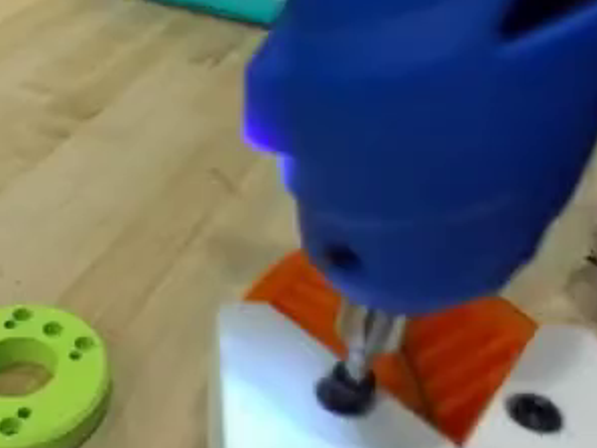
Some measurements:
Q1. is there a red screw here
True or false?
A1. False

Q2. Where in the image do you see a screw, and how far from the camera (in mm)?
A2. 347,388, 100 mm

